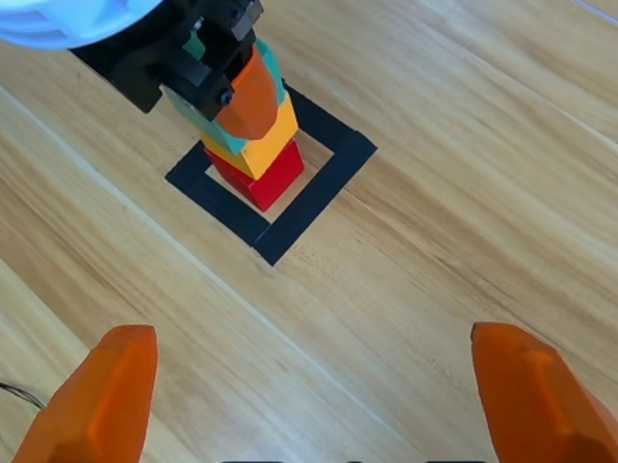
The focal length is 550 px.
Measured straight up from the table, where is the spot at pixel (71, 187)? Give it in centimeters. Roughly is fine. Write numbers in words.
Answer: Zero centimetres.
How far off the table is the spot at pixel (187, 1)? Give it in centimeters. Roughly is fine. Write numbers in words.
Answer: Nineteen centimetres.
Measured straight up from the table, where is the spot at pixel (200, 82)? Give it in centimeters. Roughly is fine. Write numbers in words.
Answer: Seventeen centimetres.
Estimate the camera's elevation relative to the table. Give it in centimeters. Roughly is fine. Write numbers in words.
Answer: Thirty-three centimetres.
